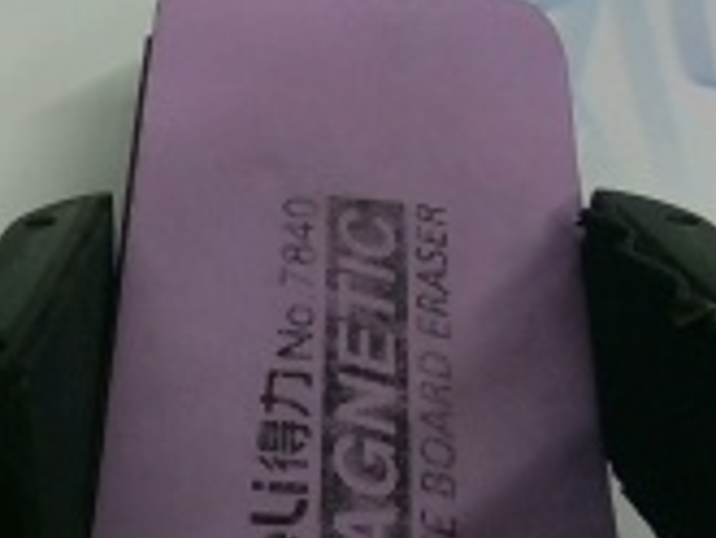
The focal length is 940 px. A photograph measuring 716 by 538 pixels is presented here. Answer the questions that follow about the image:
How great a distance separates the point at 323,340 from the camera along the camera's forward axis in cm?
8.5

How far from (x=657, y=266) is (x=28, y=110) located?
92 mm

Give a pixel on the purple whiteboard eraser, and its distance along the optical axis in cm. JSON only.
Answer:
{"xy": [362, 366], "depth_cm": 8.5}

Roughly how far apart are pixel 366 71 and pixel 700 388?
4.5 cm

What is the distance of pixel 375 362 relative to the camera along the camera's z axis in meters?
0.085

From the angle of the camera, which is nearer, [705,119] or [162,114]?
[162,114]

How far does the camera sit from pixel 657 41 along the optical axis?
0.155 meters

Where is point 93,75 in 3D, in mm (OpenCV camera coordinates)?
(-40, -29, 136)

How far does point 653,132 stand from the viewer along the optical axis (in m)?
0.148

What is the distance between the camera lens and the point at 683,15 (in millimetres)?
158

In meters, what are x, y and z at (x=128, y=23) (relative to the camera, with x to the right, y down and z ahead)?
(-0.036, -0.038, 0.141)

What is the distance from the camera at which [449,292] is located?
8.9 cm

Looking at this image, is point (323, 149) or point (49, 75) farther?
point (49, 75)

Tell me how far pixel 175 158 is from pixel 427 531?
4.1 centimetres

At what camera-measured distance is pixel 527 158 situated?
0.097 m

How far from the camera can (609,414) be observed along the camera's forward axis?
87mm

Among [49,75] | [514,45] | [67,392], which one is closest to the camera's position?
[67,392]

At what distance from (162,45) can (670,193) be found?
0.272 feet
